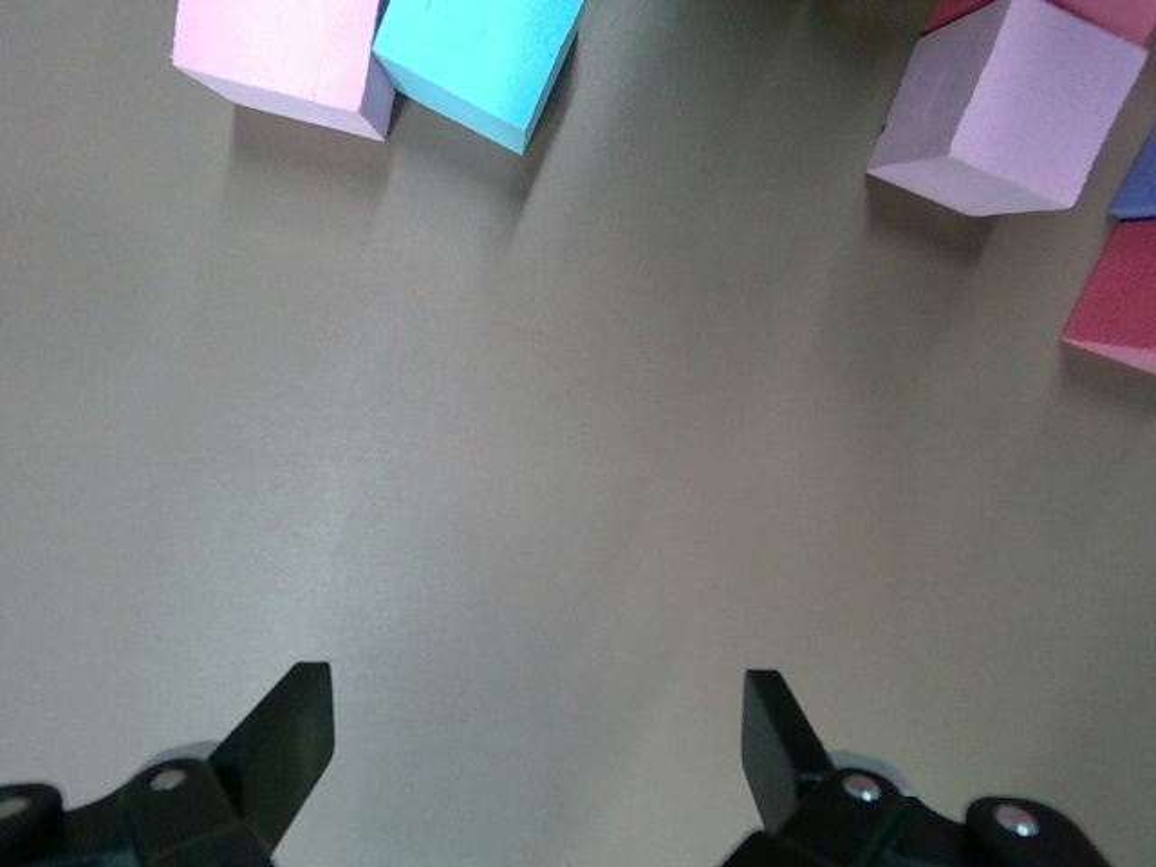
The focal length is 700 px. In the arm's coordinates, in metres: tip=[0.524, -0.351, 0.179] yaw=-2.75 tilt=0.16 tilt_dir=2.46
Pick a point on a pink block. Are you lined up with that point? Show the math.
Pink block: at (286, 58)
Spot straight below the gripper: (533, 483)
Gap right in the image ≈ -0.079 m
Gap up in the image ≈ 0.173 m
Image right, in the arm's axes = (cos(yaw), sin(yaw)) = (cos(-2.75), sin(-2.75)) = (-0.924, -0.382)
Image up, in the arm's axes = (-sin(yaw), cos(yaw)) = (0.382, -0.924)
Move = gap right × image right + gap up × image up = -0.079 × (-0.924, -0.382) + 0.173 × (0.382, -0.924) = (0.139, -0.130) m
New position = tip + move = (0.524, -0.351) + (0.139, -0.130) = (0.663, -0.481) m
Length of the move = √(0.139² + (-0.130)²) = 0.190 m
Lined up (within 0.02 m)? 0.190 ≥ 0.02, so no
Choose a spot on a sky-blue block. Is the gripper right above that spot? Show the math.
Sky-blue block: at (479, 62)
Spot straight below the gripper: (533, 483)
Gap right in the image ≈ -0.013 m
Gap up in the image ≈ 0.172 m
Image right, in the arm's axes = (cos(yaw), sin(yaw)) = (cos(-2.75), sin(-2.75)) = (-0.924, -0.382)
Image up, in the arm's axes = (-sin(yaw), cos(yaw)) = (0.382, -0.924)
Move = gap right × image right + gap up × image up = -0.013 × (-0.924, -0.382) + 0.172 × (0.382, -0.924) = (0.078, -0.154) m
New position = tip + move = (0.524, -0.351) + (0.078, -0.154) = (0.602, -0.505) m
Length of the move = √(0.078² + (-0.154)²) = 0.173 m
Lined up (within 0.02 m)? 0.173 ≥ 0.02, so no
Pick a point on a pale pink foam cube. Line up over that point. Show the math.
Pale pink foam cube: at (1008, 100)
Spot straight below the gripper: (533, 483)
Gap right in the image ≈ 0.183 m
Gap up in the image ≈ 0.161 m
Image right, in the arm's axes = (cos(yaw), sin(yaw)) = (cos(-2.75), sin(-2.75)) = (-0.924, -0.382)
Image up, in the arm's axes = (-sin(yaw), cos(yaw)) = (0.382, -0.924)
Move = gap right × image right + gap up × image up = 0.183 × (-0.924, -0.382) + 0.161 × (0.382, -0.924) = (-0.108, -0.219) m
New position = tip + move = (0.524, -0.351) + (-0.108, -0.219) = (0.416, -0.570) m
Length of the move = √((-0.108)² + (-0.219)²) = 0.244 m
Lined up to begin with (within 0.02 m)? 0.244 ≥ 0.02, so no
